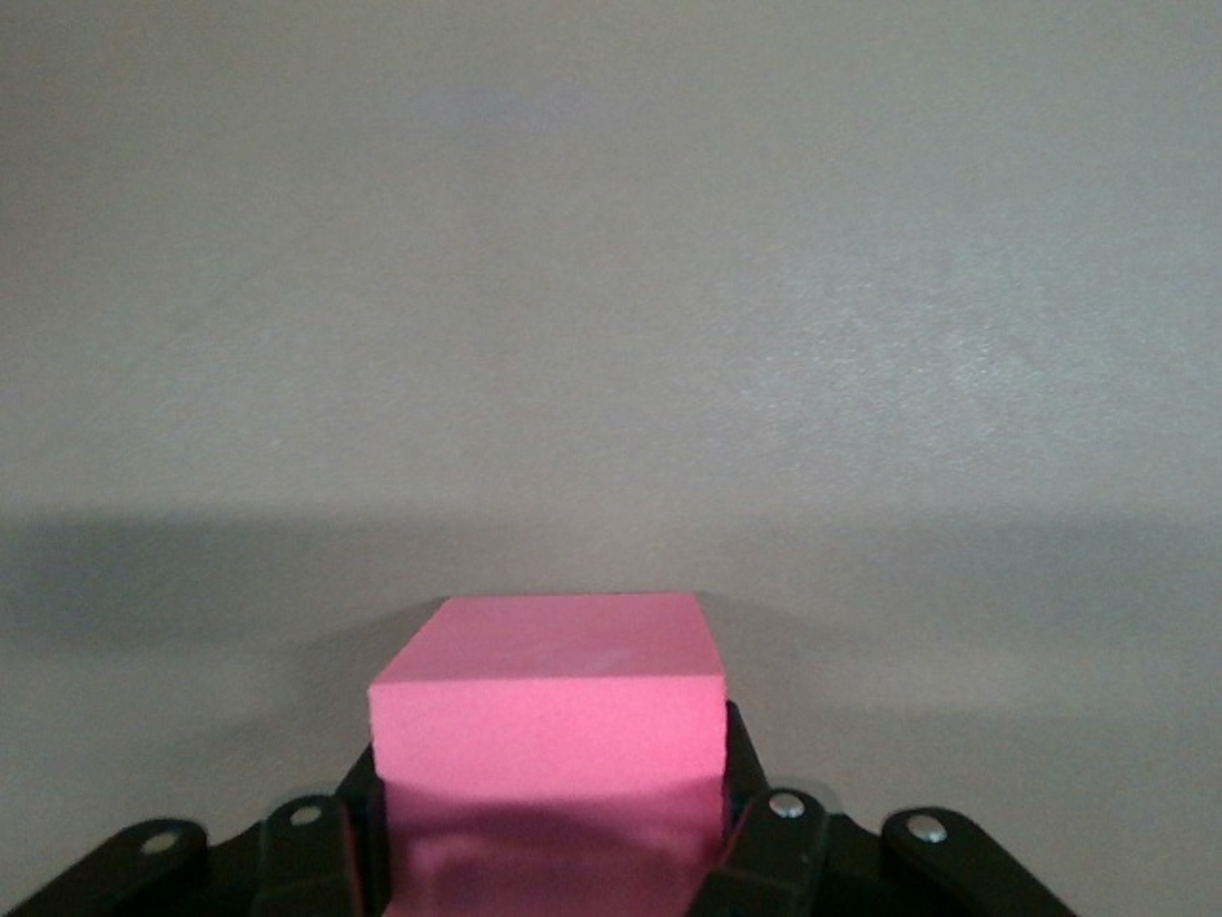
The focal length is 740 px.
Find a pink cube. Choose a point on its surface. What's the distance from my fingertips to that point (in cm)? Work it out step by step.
Where the fingertips would meet: pixel (566, 730), depth: about 16.4 cm
Pink cube: pixel (548, 726), depth: about 11.6 cm
Ahead = object depth - fingertip depth = 11.6 - 16.4 = -4.8 cm
Right of the fingertips: about 0.0 cm
Down from the fingertips: about -1.8 cm
Straight-line distance = sqrt(ahead^2 + right^2 + down^2) = sqrt((-4.8)^2 + 0.0^2 + (-1.8)^2) = 5.1 cm
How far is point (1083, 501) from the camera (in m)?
0.190
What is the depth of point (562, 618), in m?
0.156
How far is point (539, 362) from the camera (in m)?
0.186
